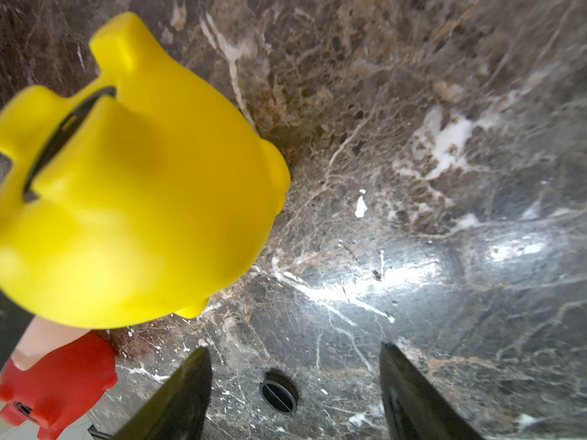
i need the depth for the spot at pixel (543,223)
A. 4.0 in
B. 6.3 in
A
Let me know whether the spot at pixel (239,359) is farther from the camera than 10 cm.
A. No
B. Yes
B
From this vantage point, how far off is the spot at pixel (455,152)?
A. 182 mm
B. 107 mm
B
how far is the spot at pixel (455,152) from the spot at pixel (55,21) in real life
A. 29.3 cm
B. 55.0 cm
A
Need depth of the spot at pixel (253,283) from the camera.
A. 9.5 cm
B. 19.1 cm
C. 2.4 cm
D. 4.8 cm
B
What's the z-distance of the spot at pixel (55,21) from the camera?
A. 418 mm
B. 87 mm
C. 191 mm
C
